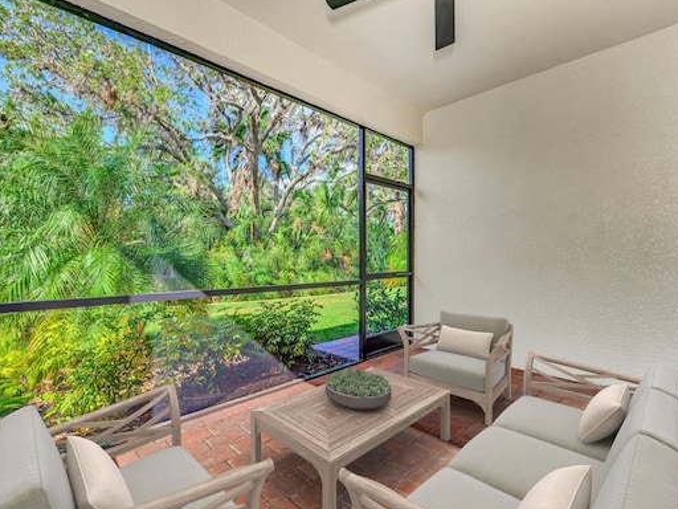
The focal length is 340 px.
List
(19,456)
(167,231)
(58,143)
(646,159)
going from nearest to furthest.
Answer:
(19,456) → (58,143) → (167,231) → (646,159)

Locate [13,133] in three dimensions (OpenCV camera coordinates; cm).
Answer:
(-202, -75, 207)

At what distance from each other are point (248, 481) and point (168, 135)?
2.52 m

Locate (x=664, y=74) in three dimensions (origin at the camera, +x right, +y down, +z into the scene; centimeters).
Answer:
(298, -165, 313)

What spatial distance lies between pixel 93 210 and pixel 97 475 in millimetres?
1866

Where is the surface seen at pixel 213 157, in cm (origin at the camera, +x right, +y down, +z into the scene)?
(-111, -86, 296)

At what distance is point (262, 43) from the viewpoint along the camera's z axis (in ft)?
9.75

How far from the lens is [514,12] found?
284cm

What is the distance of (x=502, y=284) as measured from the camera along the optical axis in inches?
163

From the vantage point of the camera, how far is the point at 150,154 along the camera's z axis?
2.60 metres

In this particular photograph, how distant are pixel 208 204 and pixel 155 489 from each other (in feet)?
6.88

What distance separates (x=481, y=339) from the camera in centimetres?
300

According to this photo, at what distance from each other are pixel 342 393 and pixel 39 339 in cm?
199

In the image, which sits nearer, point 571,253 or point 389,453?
point 389,453

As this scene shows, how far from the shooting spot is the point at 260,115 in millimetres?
3295

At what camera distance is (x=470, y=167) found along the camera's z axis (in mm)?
4389

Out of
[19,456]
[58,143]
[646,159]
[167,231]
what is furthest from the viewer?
[646,159]

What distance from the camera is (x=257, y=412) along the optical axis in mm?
2080

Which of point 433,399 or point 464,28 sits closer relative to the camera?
point 433,399

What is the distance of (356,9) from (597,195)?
2966mm

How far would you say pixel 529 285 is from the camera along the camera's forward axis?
3937mm

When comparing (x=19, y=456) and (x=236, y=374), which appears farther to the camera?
(x=236, y=374)

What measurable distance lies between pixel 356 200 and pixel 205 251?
1998 millimetres
